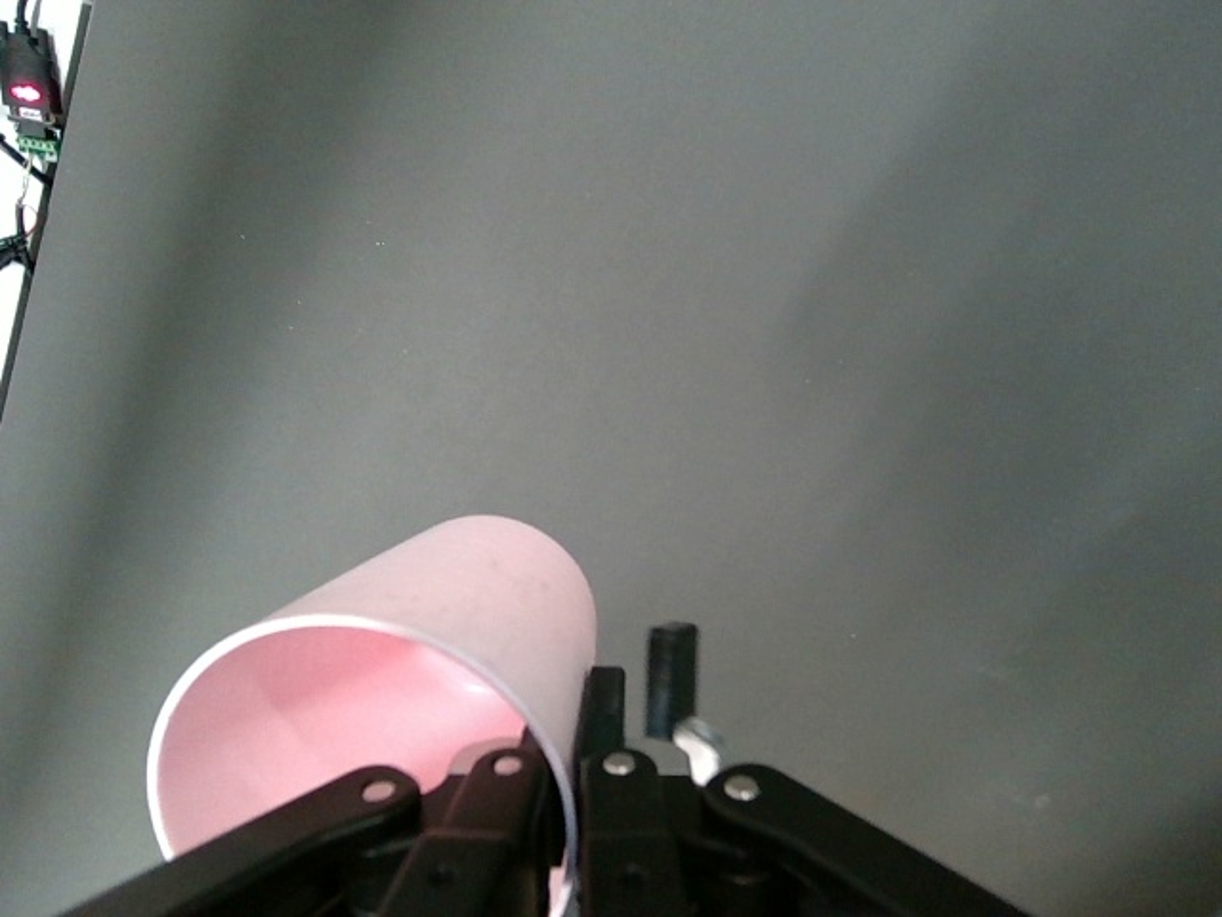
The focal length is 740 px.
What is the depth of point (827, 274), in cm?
51.9
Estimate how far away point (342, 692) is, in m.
0.17
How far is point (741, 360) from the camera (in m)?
0.55
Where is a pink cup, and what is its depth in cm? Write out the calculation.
Pixel: (447, 644)
Edge pixels: (190, 666), (576, 722)
Size in pixels = sqrt((576 - 190)^2 + (722 - 666)^2) = 390 px
Actual size: about 6.8 cm
Depth = focal length * actual size / size in pixels = 740 * 6.8 / 390 = 12.9 cm
